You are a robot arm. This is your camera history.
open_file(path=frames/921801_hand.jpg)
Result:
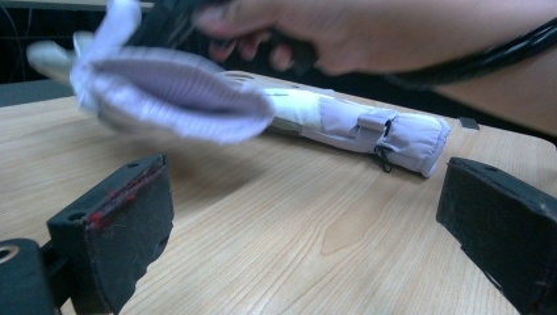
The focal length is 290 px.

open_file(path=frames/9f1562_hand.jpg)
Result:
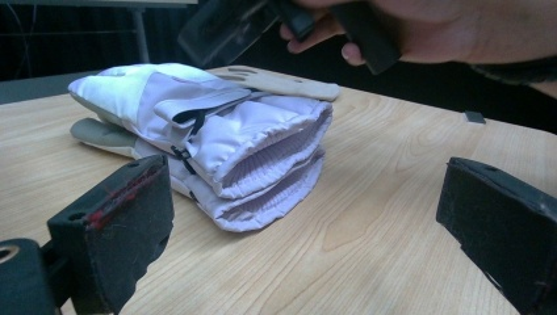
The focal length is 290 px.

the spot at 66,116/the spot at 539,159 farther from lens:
the spot at 66,116
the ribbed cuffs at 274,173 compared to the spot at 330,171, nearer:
the ribbed cuffs at 274,173
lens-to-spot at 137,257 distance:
0.071 m
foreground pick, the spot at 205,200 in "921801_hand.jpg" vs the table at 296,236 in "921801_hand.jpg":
the table at 296,236 in "921801_hand.jpg"
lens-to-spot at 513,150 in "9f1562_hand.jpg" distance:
0.318 m
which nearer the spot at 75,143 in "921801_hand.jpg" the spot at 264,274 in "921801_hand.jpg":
the spot at 264,274 in "921801_hand.jpg"
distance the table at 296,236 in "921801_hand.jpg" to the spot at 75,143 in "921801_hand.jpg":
0.263 m
